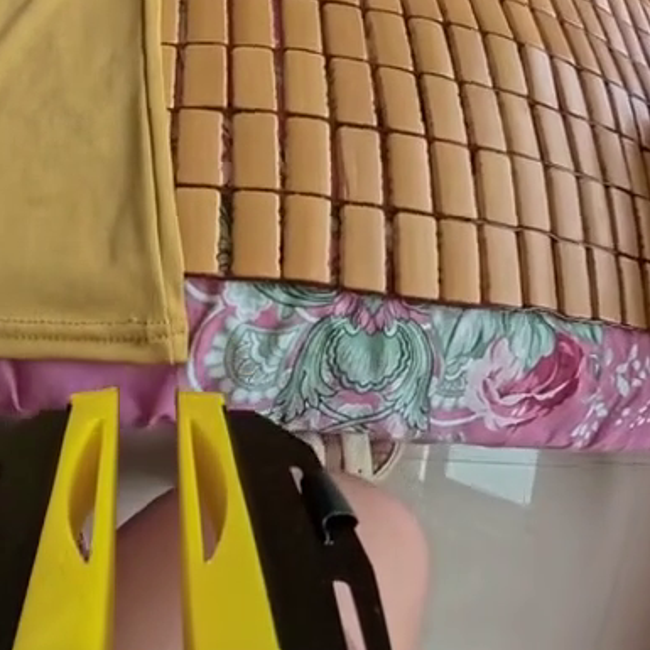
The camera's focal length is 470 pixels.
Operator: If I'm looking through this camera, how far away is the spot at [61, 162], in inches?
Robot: 7.8 in from the camera.
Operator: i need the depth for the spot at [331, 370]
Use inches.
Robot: It's about 9.4 in away.
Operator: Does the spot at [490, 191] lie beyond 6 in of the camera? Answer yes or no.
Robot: Yes.
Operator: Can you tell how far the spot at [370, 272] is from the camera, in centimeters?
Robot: It's roughly 23.1 cm from the lens.
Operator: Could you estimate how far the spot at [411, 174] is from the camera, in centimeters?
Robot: Its depth is about 24.5 cm.
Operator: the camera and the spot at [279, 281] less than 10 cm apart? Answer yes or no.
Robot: No.
